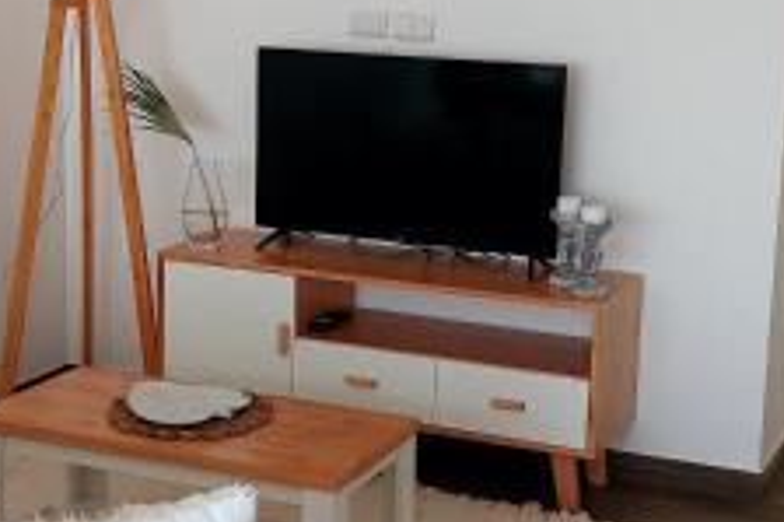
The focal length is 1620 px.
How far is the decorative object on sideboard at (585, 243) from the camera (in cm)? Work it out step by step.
Edges: (587, 198), (566, 290)
True size ≈ 25.7 cm
Apparent size = √((587 − 566)² + (290 − 198)²) = 94 px
Depth = focal length × true size ÷ apparent size = 1620 × 25.7 ÷ 94 = 442.9 cm
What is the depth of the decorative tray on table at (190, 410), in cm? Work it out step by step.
Edges: (113, 403), (264, 421)
True size ≈ 34.7 cm
Apparent size = √((264 − 113)² + (421 − 403)²) = 152 px
Depth = focal length × true size ÷ apparent size = 1620 × 34.7 ÷ 152 = 369.8 cm
